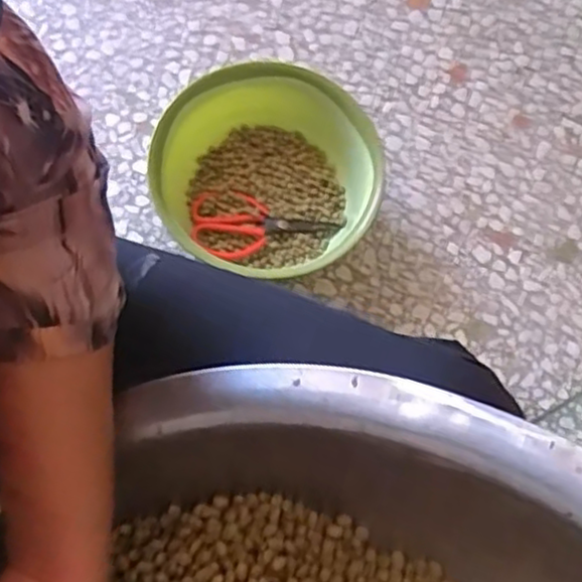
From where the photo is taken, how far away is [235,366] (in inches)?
15.35

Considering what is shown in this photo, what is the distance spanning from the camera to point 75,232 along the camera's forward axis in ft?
1.20

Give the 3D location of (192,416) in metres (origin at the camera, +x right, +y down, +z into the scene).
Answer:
(-0.054, 0.069, 0.392)

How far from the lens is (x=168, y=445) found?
1.337 feet

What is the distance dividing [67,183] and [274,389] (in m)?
0.15

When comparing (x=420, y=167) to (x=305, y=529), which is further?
(x=420, y=167)

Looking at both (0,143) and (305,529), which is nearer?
(0,143)

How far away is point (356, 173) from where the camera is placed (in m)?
0.85

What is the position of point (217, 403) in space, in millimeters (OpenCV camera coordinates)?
(-40, 61, 390)

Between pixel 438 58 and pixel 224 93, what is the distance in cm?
33.8

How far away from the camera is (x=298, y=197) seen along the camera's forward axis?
0.88m

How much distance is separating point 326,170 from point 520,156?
0.27 meters

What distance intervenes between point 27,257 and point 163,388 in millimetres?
104

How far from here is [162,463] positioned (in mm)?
419

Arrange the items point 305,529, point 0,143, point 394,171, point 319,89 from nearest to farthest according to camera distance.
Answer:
point 0,143
point 305,529
point 319,89
point 394,171

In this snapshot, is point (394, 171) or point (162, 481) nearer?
point (162, 481)

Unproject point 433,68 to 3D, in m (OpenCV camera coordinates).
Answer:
(0.196, -0.307, 0.989)

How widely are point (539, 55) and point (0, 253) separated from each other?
2.871 feet

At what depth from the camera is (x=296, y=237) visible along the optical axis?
34.28 inches

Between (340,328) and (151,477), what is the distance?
0.477ft

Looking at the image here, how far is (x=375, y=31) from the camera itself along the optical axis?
3.287 ft

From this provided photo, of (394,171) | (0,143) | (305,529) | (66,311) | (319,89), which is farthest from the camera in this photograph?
(394,171)

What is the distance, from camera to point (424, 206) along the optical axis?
3.033 ft
